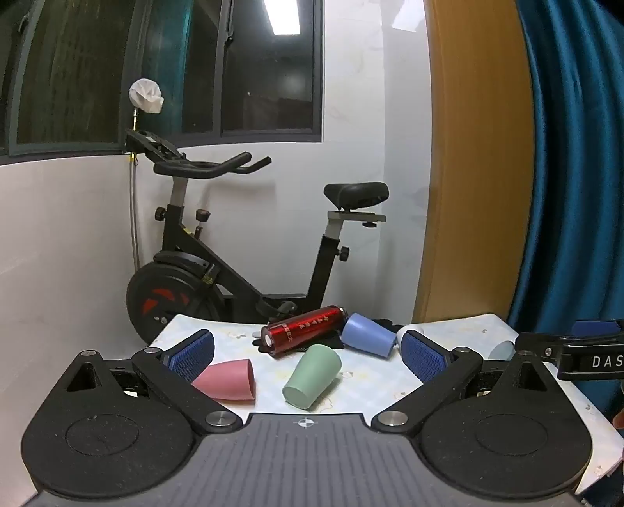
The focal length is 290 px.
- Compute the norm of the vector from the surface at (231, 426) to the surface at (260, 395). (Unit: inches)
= 17.9
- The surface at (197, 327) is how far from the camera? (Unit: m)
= 0.666
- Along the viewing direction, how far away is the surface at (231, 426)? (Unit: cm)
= 5.7
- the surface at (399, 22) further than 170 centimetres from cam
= No.
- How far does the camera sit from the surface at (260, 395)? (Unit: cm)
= 46.2
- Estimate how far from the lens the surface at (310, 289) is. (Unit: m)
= 1.042
